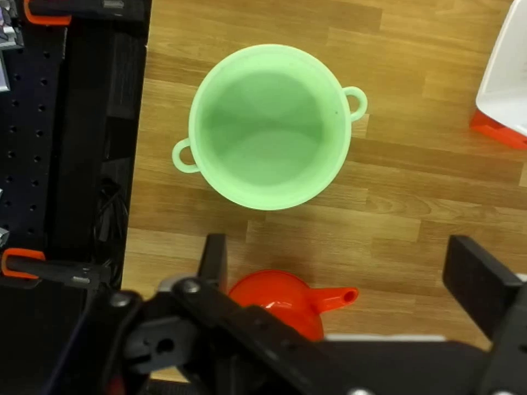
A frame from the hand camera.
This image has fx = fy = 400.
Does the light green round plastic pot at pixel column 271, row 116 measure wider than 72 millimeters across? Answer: Yes.
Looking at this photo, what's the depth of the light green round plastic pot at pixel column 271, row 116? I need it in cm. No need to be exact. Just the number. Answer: 43
